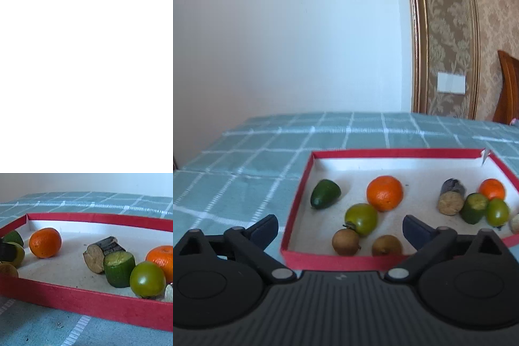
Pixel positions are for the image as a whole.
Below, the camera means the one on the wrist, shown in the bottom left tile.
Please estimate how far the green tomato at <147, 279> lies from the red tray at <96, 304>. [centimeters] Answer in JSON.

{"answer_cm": 5.3}

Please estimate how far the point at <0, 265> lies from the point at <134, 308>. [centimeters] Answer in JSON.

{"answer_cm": 16.5}

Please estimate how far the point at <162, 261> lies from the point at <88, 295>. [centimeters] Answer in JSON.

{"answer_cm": 8.8}

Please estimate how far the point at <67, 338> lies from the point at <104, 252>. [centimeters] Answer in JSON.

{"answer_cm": 10.1}

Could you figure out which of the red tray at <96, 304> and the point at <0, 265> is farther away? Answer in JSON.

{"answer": "point at <0, 265>"}

